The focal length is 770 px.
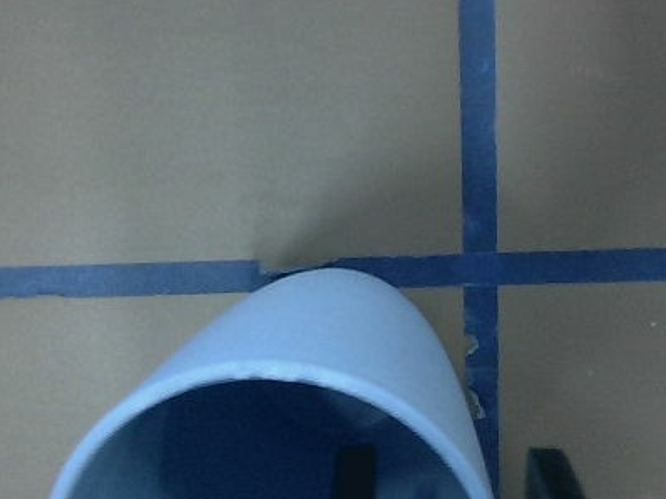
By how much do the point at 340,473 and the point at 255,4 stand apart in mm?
129

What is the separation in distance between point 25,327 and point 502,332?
0.144 metres

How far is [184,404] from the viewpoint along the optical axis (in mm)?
199

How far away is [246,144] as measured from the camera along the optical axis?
0.223 m

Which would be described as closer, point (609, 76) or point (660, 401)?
point (609, 76)

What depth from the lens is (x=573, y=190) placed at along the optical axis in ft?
0.707

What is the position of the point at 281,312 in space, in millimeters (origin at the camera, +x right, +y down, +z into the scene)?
(-11, 13, 164)

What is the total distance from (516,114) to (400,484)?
105 millimetres

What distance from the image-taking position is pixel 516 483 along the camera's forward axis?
0.238 m

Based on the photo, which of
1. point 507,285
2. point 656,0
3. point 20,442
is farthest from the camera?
point 20,442

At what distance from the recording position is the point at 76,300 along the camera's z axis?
0.785ft

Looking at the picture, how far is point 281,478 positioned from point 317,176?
8.5 cm

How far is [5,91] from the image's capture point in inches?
8.91

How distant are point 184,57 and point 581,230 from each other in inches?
4.83

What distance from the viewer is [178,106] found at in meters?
0.222

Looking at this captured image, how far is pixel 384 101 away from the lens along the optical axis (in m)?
0.215

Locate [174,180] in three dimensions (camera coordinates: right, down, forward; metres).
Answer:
(-0.046, -0.020, 0.227)

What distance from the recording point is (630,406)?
0.229m

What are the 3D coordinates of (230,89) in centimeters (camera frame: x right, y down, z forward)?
(-2.9, -4.5, 21.9)

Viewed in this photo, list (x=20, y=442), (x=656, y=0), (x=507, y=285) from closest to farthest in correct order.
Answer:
(x=656, y=0), (x=507, y=285), (x=20, y=442)

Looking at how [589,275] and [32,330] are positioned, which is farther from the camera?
[32,330]

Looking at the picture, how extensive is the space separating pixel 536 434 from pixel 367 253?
0.076m

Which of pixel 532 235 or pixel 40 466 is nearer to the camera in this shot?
pixel 532 235
